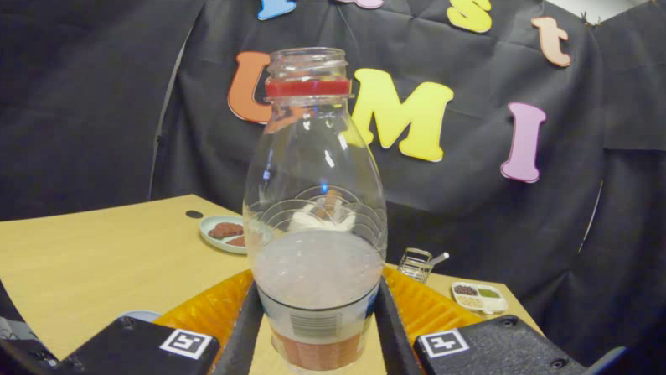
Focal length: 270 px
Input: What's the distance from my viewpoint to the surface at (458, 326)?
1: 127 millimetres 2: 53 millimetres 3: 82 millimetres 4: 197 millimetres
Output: 3
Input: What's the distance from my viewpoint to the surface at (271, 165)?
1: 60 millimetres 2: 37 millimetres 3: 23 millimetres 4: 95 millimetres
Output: 4
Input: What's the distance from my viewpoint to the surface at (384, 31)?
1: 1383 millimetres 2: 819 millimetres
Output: 2
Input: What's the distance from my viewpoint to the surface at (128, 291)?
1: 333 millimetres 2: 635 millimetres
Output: 1
